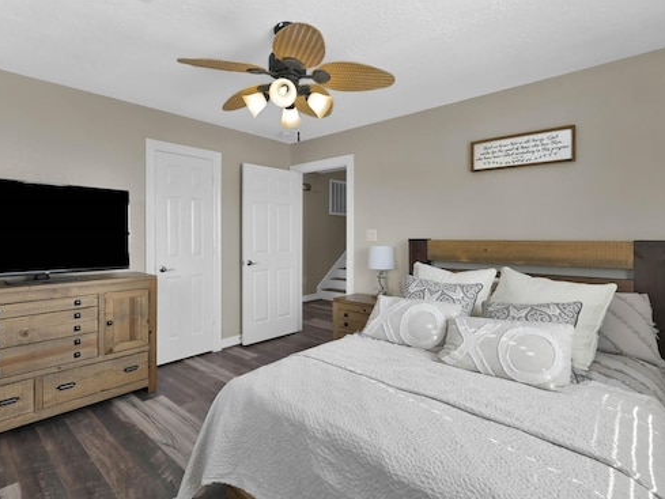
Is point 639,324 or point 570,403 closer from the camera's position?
point 570,403

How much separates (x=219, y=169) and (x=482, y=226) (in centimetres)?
270

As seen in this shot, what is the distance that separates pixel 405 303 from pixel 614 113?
193cm

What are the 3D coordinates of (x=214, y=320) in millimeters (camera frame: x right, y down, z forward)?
(-1288, 755, 3851)

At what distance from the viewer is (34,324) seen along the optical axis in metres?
2.33

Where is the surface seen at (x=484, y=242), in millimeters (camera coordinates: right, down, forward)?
(1246, -64, 2970)

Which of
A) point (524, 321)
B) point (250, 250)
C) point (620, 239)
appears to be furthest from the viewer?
point (250, 250)

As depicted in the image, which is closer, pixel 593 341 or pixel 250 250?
pixel 593 341

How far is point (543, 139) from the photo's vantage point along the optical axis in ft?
8.91

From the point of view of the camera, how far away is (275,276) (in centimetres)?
436

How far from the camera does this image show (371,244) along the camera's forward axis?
12.5ft

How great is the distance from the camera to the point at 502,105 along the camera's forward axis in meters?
2.91

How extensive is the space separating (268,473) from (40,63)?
9.88ft

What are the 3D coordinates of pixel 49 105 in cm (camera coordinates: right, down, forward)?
(-224, -114, 270)

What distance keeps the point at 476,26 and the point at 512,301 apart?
1644mm

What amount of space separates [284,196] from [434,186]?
6.23 ft

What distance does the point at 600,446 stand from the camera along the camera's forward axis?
1.19 meters

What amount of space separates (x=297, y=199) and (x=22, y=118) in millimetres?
2769

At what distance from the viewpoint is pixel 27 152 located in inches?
103

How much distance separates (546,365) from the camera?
1.66 metres

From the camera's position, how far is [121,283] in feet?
8.84

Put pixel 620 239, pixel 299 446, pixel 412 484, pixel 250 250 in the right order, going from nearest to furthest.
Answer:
1. pixel 412 484
2. pixel 299 446
3. pixel 620 239
4. pixel 250 250

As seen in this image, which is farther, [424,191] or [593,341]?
[424,191]
